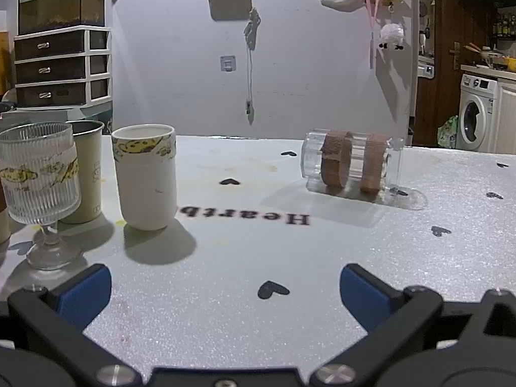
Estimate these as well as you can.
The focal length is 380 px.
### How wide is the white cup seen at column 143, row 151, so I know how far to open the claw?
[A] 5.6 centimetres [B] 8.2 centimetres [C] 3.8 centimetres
A

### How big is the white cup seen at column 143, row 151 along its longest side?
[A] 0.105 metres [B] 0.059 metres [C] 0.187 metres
A

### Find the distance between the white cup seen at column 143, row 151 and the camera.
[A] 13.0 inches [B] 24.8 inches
A

